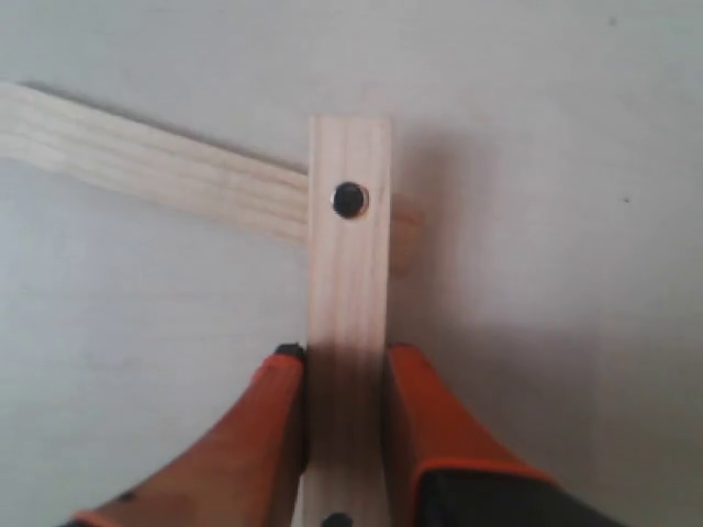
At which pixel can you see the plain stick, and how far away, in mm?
column 155, row 165, 130 millimeters

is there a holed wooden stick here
yes

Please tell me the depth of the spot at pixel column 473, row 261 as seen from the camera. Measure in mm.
139 millimeters

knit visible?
no

